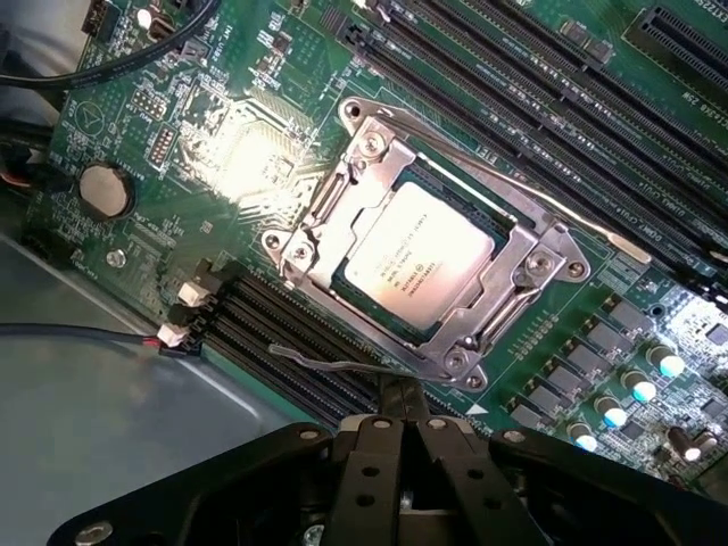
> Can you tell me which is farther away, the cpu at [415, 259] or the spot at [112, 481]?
The spot at [112, 481]
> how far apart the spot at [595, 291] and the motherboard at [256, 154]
Approximately 12.9 cm
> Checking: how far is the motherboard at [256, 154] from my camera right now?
Approximately 16.1 cm
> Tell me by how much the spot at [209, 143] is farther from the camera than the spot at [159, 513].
Approximately 8.8 cm
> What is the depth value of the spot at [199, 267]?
Approximately 17.8 cm
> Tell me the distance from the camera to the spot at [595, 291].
Approximately 15.4 cm
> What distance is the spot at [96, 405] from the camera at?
Approximately 18.6 cm
